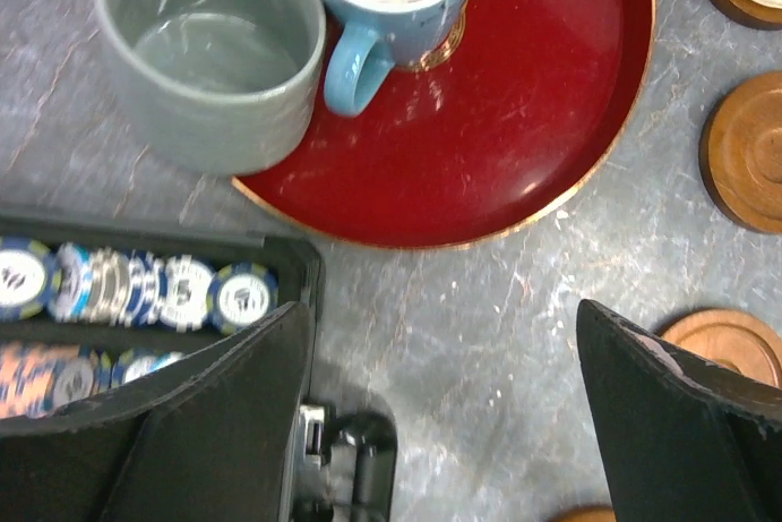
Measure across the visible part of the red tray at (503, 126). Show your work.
Actual span ≈ 25.3 cm
Edge pixels: (308, 227), (653, 5)
Apparent span = √((653 − 308)² + (227 − 5)²) = 410 px
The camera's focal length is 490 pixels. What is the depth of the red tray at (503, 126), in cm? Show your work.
Depth = focal length × actual span / apparent span = 490 × 25.3 / 410 = 30.2 cm
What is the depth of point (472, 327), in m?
0.320
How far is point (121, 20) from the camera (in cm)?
22.5
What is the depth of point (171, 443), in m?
0.075
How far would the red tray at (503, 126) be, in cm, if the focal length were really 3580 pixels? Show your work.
Depth = focal length × actual span / apparent span = 3580 × 25.3 / 410 = 220.9 cm
